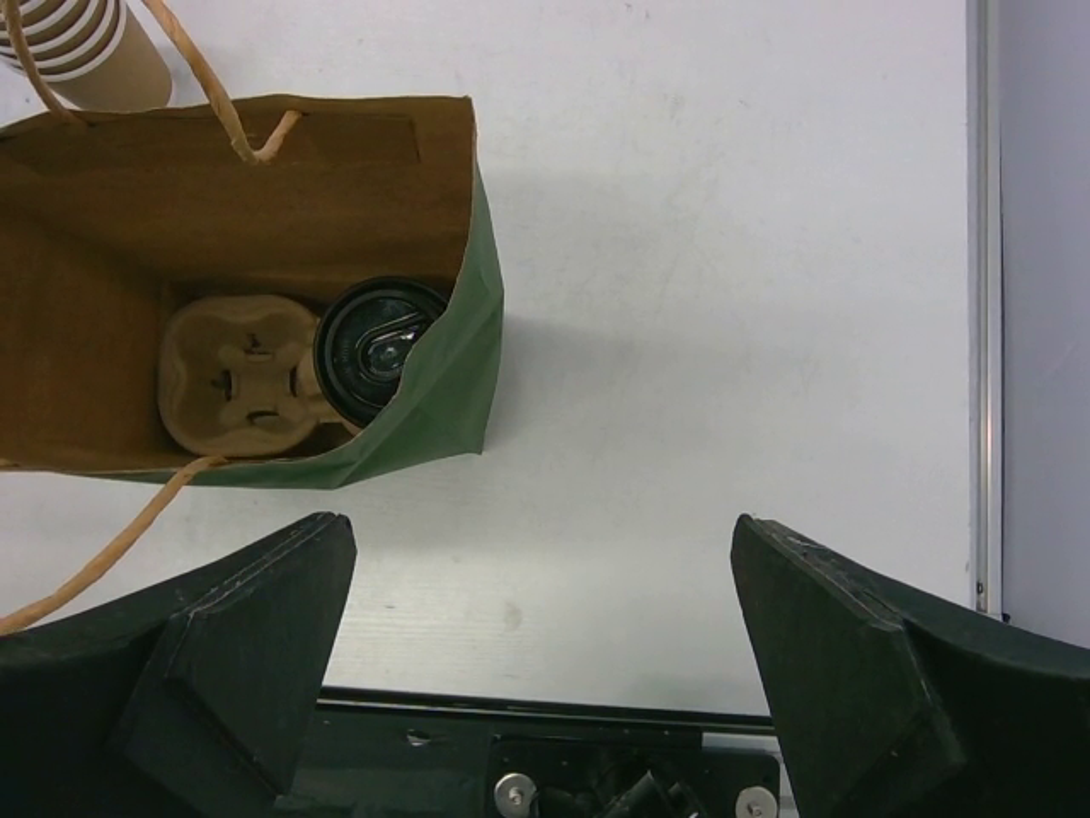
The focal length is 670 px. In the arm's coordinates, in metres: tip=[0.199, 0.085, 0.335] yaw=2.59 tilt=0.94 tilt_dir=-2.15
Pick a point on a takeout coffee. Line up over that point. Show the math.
Takeout coffee: at (378, 350)
Spot straight below the gripper: (519, 465)
Offset right in the picture: about -0.078 m
Offset up in the picture: about 0.065 m
Picture right, in the arm's axes = (cos(yaw), sin(yaw)) = (cos(2.59), sin(2.59)) = (-0.852, 0.524)
Picture up, in the arm's axes = (-sin(yaw), cos(yaw)) = (-0.524, -0.852)
Move = offset right * picture right + offset up * picture up = -0.078 * (-0.852, 0.524) + 0.065 * (-0.524, -0.852) = (0.032, -0.096) m
Target = tip + move = (0.199, 0.085) + (0.032, -0.096) = (0.231, -0.011) m
Distance to move = sqrt(0.032^2 + (-0.096)^2) = 0.101 m
Lined up before the move (within 0.02 m)? 0.101 >= 0.02, so no
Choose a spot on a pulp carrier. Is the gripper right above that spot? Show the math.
Pulp carrier: at (239, 379)
Spot straight below the gripper: (519, 465)
Offset right in the picture: about -0.201 m
Offset up in the picture: about 0.061 m
Picture right, in the arm's axes = (cos(yaw), sin(yaw)) = (cos(2.59), sin(2.59)) = (-0.852, 0.524)
Picture up, in the arm's axes = (-sin(yaw), cos(yaw)) = (-0.524, -0.852)
Move = offset right * picture right + offset up * picture up = -0.201 * (-0.852, 0.524) + 0.061 * (-0.524, -0.852) = (0.139, -0.157) m
Target = tip + move = (0.199, 0.085) + (0.139, -0.157) = (0.338, -0.072) m
Distance to move = sqrt(0.139^2 + (-0.157)^2) = 0.210 m
Lined up (within 0.02 m)? 0.210 >= 0.02, so no
